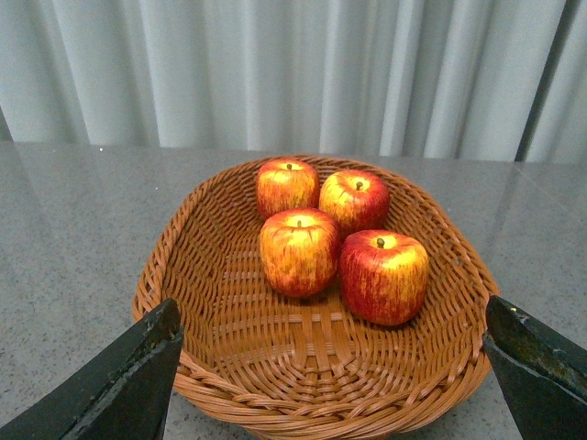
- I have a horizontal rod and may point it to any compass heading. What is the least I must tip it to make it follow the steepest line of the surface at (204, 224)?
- 64°
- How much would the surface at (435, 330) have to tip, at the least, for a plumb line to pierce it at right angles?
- 58°
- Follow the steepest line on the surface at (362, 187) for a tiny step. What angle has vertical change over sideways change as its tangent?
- 11°
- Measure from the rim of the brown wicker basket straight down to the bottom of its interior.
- 54 millimeters
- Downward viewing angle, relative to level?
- 29°
